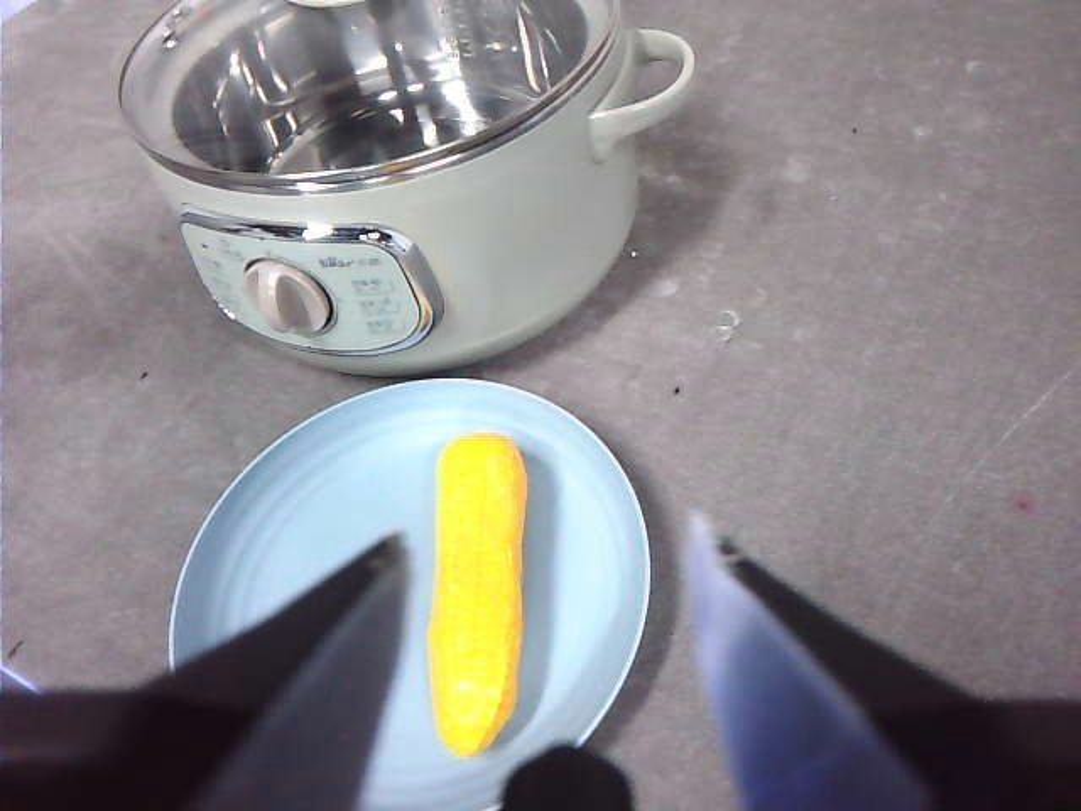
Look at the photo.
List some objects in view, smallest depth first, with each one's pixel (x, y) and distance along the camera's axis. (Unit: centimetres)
- white electric cooking pot: [363, 186], 30.1 cm
- light blue plate: [358, 472], 37.1 cm

